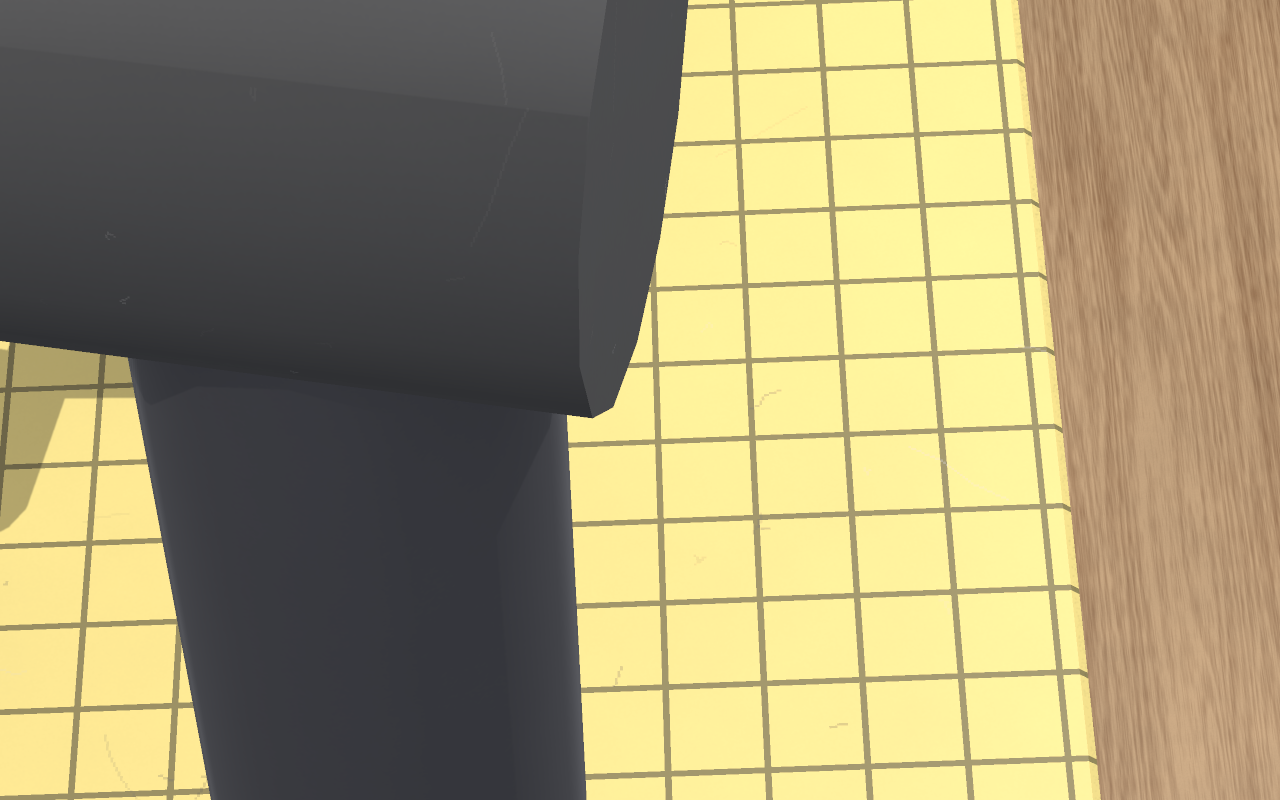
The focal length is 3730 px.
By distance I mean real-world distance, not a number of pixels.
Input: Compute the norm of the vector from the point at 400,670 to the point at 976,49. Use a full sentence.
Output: Taking depth into account, the point at 400,670 and the point at 976,49 are 445 millimeters apart.
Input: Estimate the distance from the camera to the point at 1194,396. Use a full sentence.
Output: In this image, the depth of the point at 1194,396 is roughly 1908 millimeters.
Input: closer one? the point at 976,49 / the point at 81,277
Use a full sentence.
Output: Comparing how far the point at 976,49 and the point at 81,277 are from the camera, the nearer is the point at 81,277.
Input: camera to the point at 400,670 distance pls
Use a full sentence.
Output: The point at 400,670 sits 552 millimeters from the camera.
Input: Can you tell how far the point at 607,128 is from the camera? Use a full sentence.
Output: The point at 607,128 appears at a camera distance of 470 millimeters.
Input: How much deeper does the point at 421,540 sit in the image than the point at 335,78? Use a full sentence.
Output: Along the depth axis, the point at 421,540 lies beyond the point at 335,78 by 72 millimeters.
